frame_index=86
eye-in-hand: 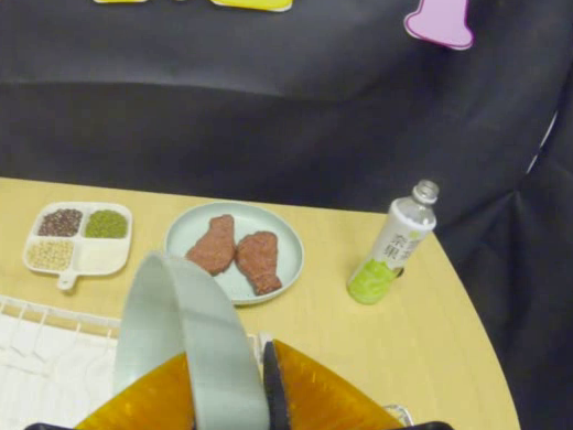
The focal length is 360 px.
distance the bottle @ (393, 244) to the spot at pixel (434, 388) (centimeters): 24.2
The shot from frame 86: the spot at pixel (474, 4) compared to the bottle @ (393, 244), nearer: bottle @ (393, 244)
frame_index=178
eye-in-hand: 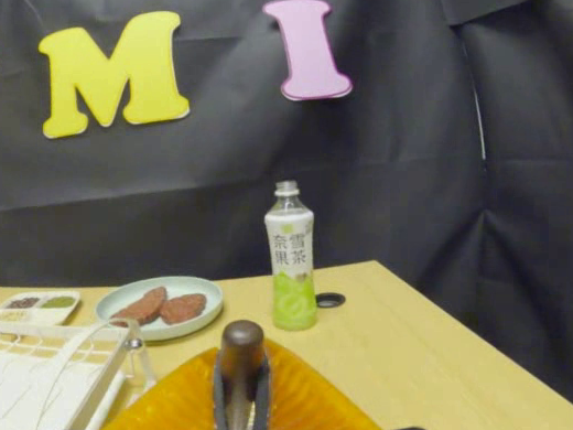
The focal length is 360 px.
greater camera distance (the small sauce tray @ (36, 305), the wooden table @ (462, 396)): small sauce tray
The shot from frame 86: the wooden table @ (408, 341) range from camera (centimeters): 45.8
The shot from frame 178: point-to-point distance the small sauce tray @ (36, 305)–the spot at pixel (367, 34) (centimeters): 98.7
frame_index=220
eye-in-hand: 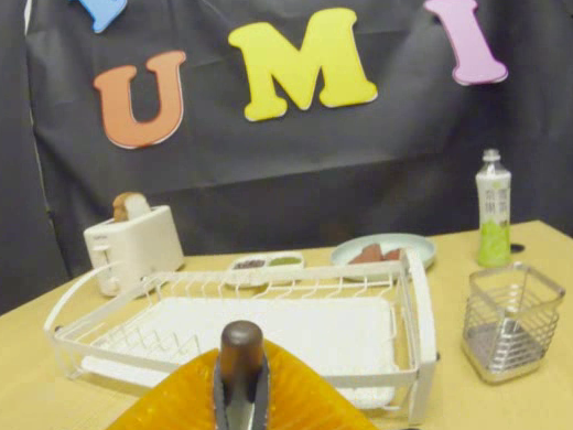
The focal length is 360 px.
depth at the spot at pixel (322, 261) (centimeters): 72.8
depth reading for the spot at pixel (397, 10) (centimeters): 77.8
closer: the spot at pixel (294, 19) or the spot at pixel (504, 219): spot at pixel (504, 219)
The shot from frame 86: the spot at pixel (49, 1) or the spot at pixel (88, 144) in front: spot at pixel (49, 1)
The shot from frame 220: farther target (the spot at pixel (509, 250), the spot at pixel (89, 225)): spot at pixel (89, 225)
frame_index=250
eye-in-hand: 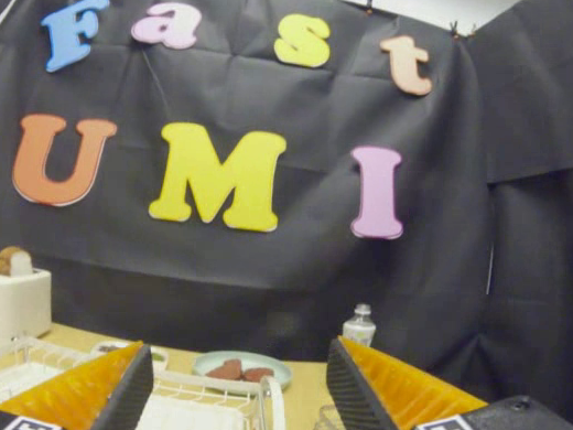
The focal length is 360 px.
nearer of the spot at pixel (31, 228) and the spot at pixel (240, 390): spot at pixel (240, 390)
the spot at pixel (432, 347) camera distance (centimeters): 97.2
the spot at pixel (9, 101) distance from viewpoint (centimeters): 79.4
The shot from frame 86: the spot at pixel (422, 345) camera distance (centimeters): 45.5
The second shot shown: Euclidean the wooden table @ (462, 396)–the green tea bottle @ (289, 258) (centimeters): 27.3
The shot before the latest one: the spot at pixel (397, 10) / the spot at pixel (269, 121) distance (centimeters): 52.0
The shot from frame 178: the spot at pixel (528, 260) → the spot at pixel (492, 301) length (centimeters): 18.7
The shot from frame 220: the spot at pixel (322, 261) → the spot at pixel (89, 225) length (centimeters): 76.3
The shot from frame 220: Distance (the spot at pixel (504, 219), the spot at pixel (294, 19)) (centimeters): 77.0
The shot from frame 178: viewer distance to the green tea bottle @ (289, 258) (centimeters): 42.8
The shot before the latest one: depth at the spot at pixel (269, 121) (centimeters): 90.0
